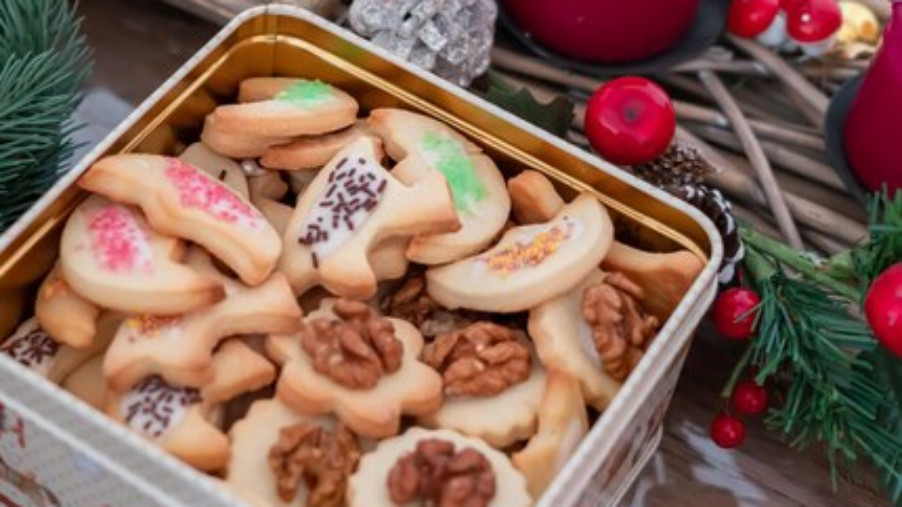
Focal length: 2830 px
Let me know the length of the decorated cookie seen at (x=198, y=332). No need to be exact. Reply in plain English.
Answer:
Best guess, 6 cm.
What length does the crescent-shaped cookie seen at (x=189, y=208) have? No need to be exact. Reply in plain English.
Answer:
It's 6 cm long.
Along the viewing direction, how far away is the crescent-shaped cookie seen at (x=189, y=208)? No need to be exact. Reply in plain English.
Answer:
Roughly 79 cm from the viewpoint.
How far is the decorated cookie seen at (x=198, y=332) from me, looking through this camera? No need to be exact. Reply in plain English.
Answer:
Close to 78 cm.
